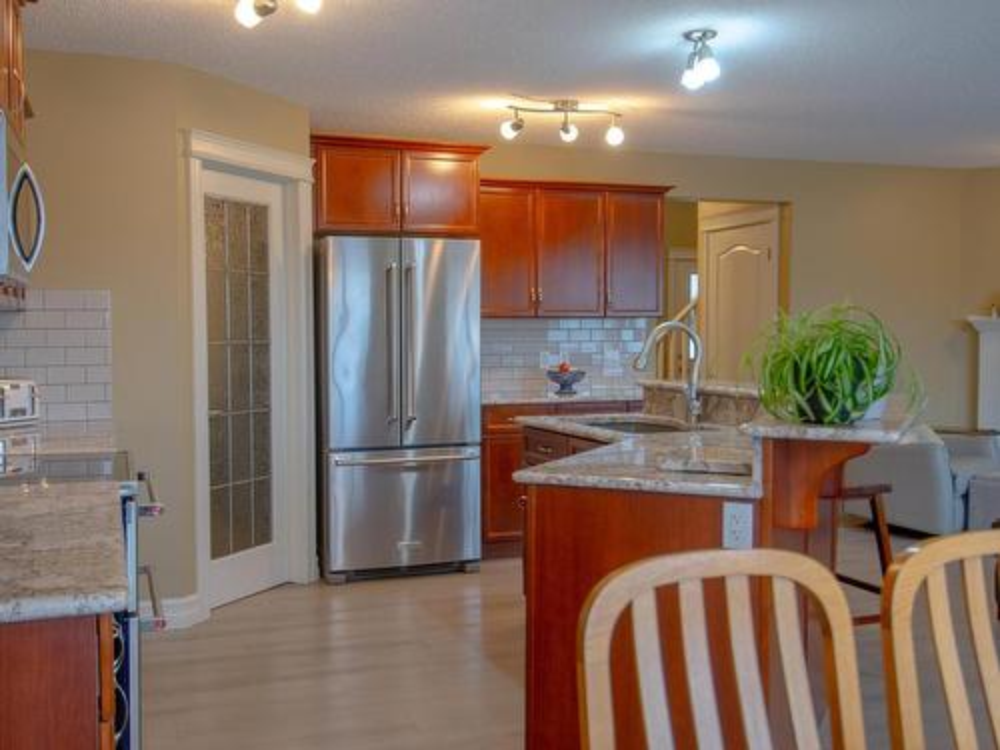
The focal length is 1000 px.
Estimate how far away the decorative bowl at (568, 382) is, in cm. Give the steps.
Edge pixels: (545, 373), (586, 373)
Real span ≈ 24.8 cm
Span in the image = 586 - 545 = 41 px
Distance from the camera = focal length × real span / span in the image = 1000 × 24.8 / 41 = 604.9 cm
